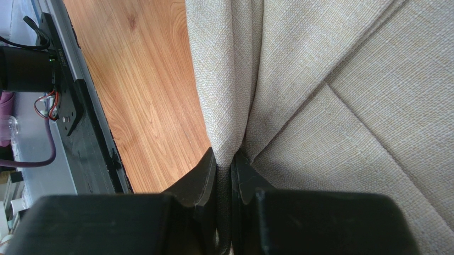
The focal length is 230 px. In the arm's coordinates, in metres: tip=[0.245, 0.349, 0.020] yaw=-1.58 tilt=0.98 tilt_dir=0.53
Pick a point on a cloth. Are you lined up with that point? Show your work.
Cloth: pixel (325, 73)
Where the gripper would land if it went straight down: (231, 150)
Offset right in the image ≈ 0.061 m
Offset up in the image ≈ 0.046 m
Image right, in the arm's axes = (cos(yaw), sin(yaw)) = (cos(-1.58), sin(-1.58)) = (-0.009, -1.000)
Image up, in the arm's axes = (-sin(yaw), cos(yaw)) = (1.000, -0.009)
Move = offset right × image right + offset up × image up = 0.061 × (-0.009, -1.000) + 0.046 × (1.000, -0.009) = (0.045, -0.061) m
Target = tip + move = (0.245, 0.349) + (0.045, -0.061) = (0.290, 0.288) m
Distance to move = √(0.045² + (-0.061)²) = 0.076 m
Lined up (within 0.02 m)? 0.076 ≥ 0.02, so no
